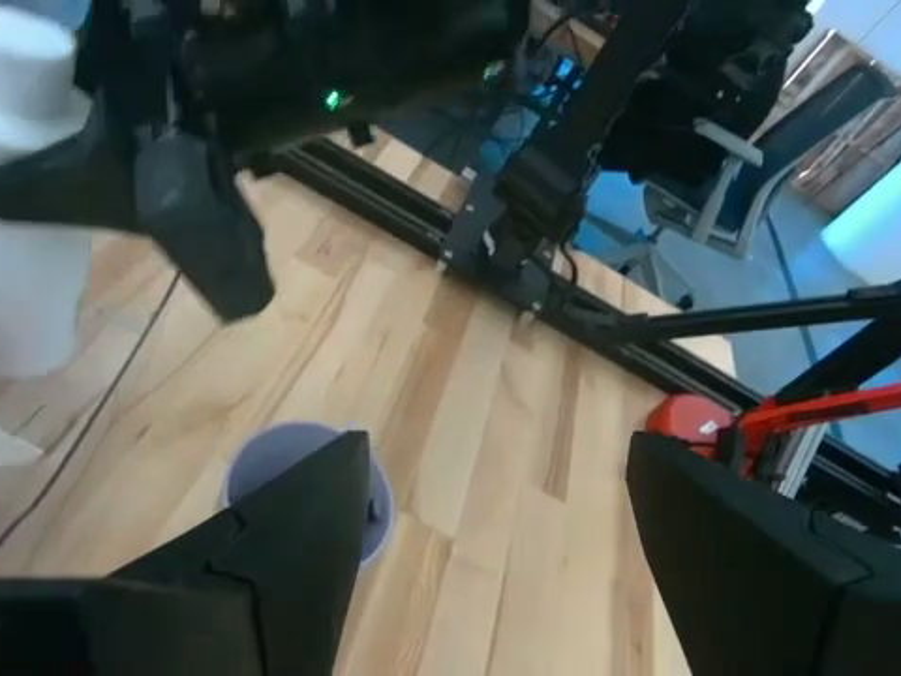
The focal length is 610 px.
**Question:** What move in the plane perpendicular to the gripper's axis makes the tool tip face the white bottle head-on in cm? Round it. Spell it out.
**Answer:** Sixteen centimetres to the left / six centimetres up.

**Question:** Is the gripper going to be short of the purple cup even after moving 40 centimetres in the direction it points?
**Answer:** No.

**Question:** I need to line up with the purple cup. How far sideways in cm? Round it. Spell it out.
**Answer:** Nine centimetres to the left.

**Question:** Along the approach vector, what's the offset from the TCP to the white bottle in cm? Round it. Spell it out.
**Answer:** Eleven centimetres.

